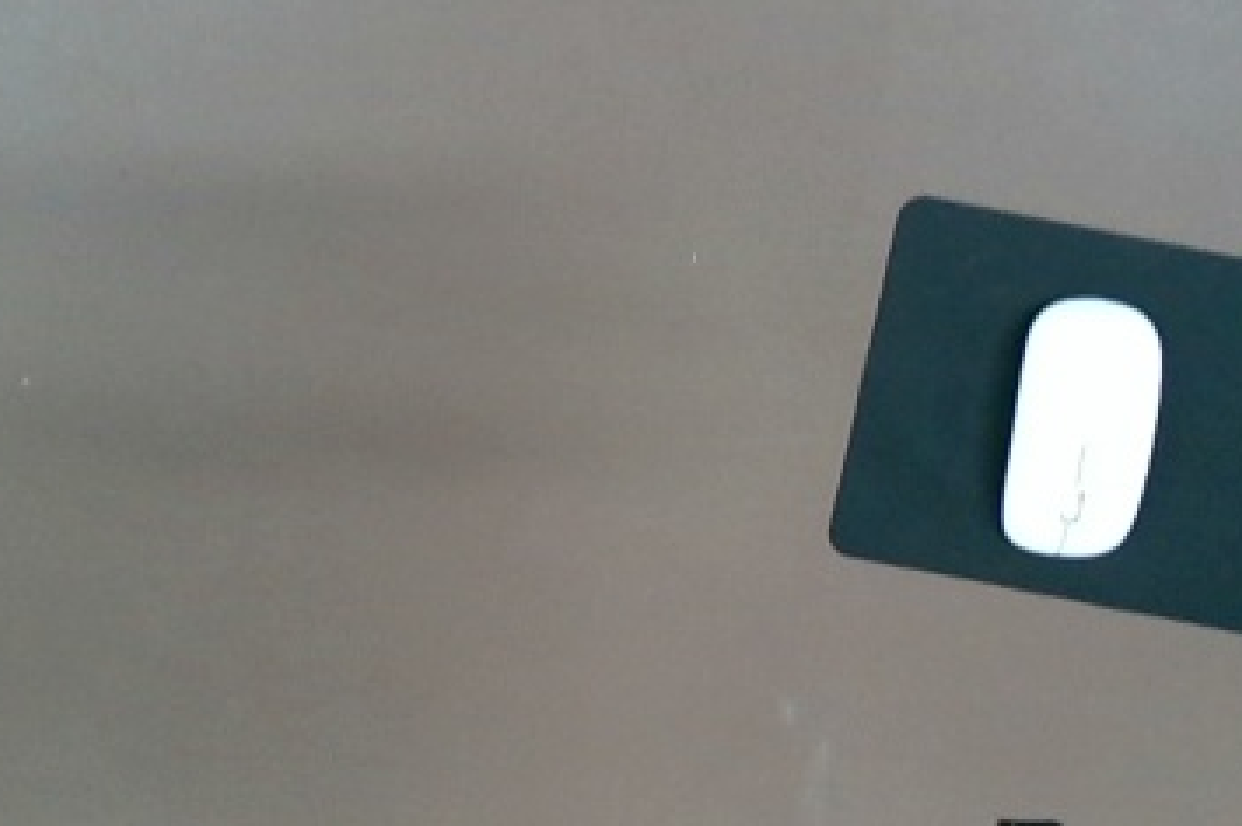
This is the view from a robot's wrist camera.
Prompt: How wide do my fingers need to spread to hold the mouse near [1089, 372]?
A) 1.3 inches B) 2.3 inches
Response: B

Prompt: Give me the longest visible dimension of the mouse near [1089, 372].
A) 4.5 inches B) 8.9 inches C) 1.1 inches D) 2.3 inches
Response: A

